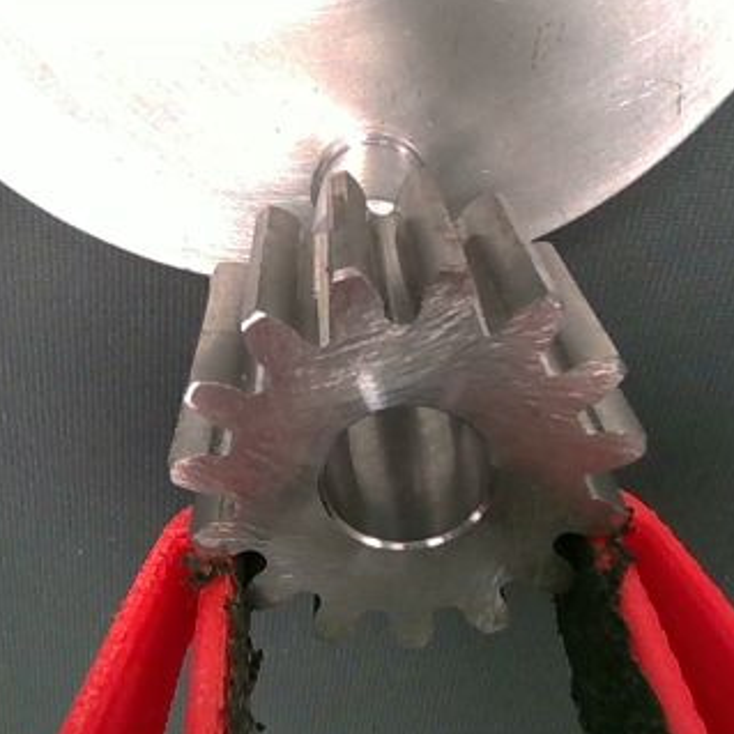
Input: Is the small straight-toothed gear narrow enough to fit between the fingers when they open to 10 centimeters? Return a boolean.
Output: True
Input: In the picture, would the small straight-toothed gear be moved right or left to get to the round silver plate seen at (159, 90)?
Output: left
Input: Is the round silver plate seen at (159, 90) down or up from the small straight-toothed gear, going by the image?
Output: up
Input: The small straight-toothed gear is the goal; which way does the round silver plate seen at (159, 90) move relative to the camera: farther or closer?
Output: closer
